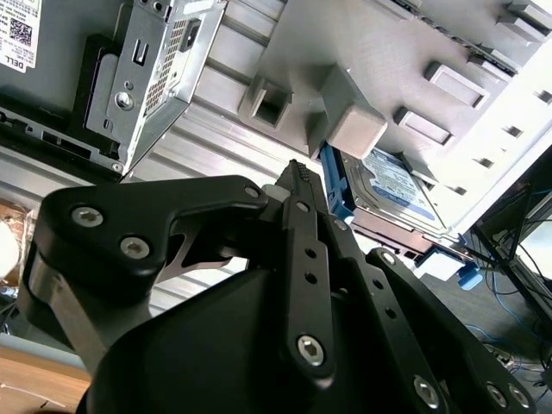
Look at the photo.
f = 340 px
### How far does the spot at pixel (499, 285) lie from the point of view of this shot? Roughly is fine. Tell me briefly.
1501 mm, roughly.

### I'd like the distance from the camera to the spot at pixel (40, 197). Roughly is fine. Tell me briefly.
408 mm.

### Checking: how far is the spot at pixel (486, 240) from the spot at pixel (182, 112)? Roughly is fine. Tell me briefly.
Roughly 1226 mm in a straight line.

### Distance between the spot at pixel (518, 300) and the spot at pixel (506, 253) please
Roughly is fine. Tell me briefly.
Looks like 678 mm.

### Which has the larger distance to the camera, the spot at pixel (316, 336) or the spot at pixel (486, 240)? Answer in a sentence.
The spot at pixel (486, 240) is farther.

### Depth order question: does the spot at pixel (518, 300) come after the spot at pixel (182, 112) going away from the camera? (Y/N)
Y

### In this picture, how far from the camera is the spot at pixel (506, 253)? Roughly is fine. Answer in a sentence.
It's about 1070 mm away.

